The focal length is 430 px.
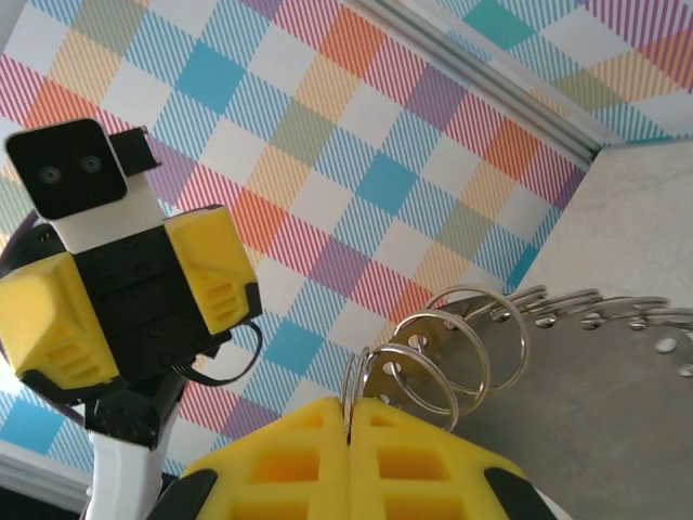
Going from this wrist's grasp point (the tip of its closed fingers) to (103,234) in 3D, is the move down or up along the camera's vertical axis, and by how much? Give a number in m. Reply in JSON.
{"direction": "up", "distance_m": 0.049}

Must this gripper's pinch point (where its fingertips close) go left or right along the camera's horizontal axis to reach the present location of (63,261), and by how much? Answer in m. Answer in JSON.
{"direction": "left", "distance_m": 0.100}

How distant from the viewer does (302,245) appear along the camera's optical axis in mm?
768

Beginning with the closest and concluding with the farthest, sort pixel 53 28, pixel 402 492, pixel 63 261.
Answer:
pixel 402 492, pixel 63 261, pixel 53 28

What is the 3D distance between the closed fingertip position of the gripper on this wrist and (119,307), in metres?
0.154

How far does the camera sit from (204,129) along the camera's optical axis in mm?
713

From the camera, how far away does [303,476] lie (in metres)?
0.072

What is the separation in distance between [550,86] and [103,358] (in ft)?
2.472

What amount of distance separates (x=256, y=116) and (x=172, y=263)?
1.866 ft

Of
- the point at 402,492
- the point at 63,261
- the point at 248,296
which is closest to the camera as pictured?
the point at 402,492

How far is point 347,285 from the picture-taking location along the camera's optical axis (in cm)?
79.2

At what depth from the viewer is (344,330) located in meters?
0.806

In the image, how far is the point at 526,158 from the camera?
0.799 meters

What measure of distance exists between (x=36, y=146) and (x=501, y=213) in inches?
30.05

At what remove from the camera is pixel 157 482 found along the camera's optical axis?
36.9 centimetres

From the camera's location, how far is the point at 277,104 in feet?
2.367

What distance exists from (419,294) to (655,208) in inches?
15.43

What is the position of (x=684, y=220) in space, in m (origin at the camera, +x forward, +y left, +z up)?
(0.530, -0.432, 0.052)

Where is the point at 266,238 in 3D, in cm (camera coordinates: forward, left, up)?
(75.8, 13.2, 4.0)

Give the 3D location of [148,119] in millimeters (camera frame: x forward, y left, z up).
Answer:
(699, 318, 234)

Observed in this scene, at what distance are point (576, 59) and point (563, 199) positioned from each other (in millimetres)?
307

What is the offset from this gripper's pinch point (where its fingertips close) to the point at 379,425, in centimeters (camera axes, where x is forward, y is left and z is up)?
(-1.3, -0.6, 0.4)

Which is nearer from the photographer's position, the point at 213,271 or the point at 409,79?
the point at 213,271

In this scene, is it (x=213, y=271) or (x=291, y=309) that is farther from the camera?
(x=291, y=309)

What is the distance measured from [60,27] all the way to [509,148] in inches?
30.69

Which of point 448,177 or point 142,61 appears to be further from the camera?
point 448,177

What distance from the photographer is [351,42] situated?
0.720 m
